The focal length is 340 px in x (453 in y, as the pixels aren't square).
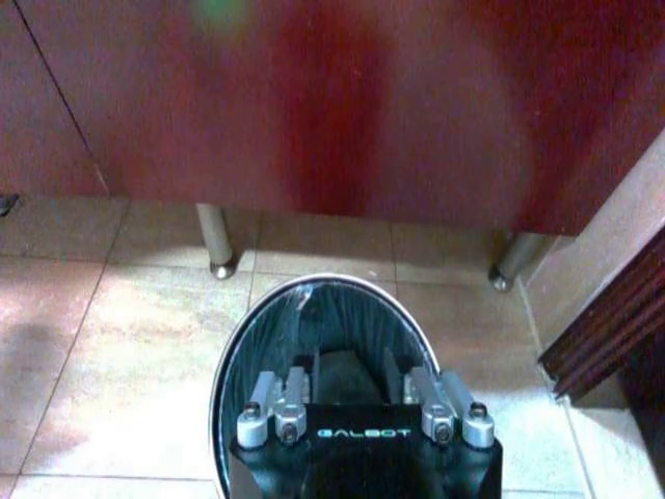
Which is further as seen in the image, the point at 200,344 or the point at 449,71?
the point at 200,344

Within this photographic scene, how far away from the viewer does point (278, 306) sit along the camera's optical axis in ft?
1.26

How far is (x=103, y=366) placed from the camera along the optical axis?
2.030 feet

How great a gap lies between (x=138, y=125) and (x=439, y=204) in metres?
0.42

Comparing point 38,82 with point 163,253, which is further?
point 163,253

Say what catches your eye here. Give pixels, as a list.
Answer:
- trash bin [322, 311]

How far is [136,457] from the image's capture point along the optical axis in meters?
0.56

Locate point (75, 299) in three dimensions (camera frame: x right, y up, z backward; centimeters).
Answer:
(-51.9, -6.8, -67.3)

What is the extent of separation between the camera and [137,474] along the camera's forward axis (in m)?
0.55

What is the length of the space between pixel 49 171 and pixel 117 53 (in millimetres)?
222

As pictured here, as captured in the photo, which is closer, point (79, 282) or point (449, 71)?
point (449, 71)

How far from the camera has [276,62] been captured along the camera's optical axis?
377 mm

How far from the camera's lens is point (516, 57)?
36.8 centimetres

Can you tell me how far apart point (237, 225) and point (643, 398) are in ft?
2.64

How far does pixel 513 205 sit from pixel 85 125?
1.972 ft

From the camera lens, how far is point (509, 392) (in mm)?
649

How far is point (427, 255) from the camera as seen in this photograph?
0.78m

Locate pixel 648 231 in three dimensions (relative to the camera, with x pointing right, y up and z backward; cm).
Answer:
(41.8, 2.3, -44.9)
